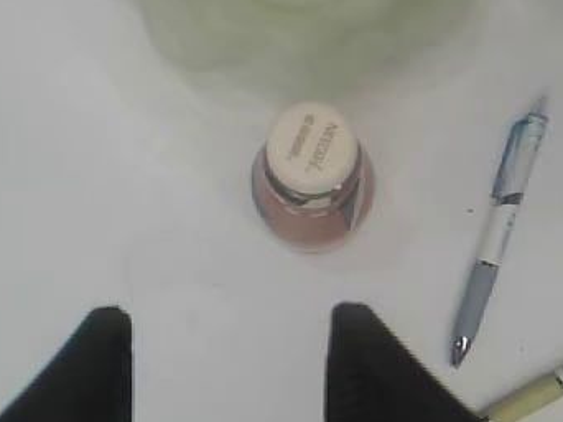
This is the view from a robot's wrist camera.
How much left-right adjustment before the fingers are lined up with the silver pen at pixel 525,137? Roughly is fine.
16 centimetres to the right
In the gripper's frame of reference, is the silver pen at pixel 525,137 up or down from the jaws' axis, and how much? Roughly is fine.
7 centimetres down
